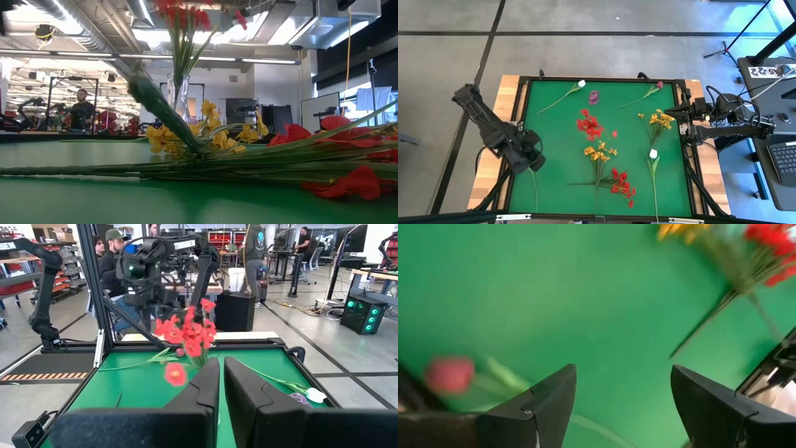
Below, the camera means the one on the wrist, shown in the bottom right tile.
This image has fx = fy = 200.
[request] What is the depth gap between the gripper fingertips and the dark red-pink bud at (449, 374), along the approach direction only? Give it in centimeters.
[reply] 9 cm
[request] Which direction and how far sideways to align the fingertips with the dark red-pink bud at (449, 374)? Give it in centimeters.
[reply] 17 cm to the left
